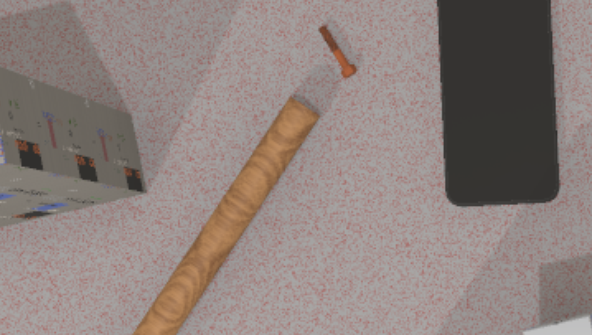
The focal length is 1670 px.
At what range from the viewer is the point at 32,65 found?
3.868 feet

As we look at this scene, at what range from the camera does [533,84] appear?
3.616 ft

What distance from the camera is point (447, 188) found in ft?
3.636

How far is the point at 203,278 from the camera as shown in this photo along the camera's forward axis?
3.679 ft

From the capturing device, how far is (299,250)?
3.716 feet

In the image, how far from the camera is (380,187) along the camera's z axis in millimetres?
1125

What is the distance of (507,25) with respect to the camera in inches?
43.64

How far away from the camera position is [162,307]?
1.122 m

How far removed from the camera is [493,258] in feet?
3.631
